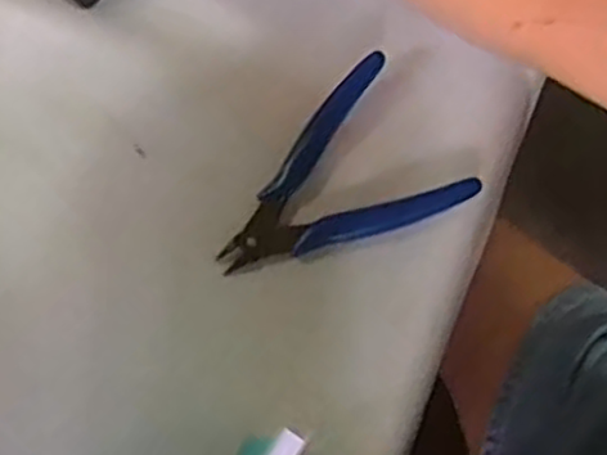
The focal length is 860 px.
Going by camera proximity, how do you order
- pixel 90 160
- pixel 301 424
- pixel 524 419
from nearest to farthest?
pixel 301 424, pixel 90 160, pixel 524 419

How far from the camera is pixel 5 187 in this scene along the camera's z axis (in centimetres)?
42.0

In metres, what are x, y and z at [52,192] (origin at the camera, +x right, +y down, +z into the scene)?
(-0.119, -0.017, 0.415)

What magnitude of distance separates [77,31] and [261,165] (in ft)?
0.387

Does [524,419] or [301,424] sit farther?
[524,419]

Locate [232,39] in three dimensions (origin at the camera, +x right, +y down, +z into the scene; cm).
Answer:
(-3.5, -9.4, 43.2)

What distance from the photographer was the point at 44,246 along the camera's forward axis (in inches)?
16.09

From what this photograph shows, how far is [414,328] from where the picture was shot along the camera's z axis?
398mm

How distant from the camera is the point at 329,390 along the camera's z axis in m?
0.383

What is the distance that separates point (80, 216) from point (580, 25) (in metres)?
0.238

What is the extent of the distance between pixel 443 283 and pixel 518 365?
0.210m

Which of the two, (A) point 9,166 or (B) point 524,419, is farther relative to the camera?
(B) point 524,419

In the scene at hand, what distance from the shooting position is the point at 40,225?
1.351 ft

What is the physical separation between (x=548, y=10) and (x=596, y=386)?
0.284 meters

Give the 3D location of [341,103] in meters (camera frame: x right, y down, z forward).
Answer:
(0.019, -0.061, 0.426)

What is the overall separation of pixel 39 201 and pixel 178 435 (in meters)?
0.129

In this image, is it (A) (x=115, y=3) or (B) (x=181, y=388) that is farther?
(A) (x=115, y=3)

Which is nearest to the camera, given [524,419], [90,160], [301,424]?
[301,424]

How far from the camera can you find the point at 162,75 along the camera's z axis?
1.401 feet

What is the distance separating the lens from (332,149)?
0.420 metres

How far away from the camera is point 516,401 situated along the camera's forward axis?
57.0 cm

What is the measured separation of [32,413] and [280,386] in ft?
0.357

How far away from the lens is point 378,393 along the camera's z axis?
38.5cm
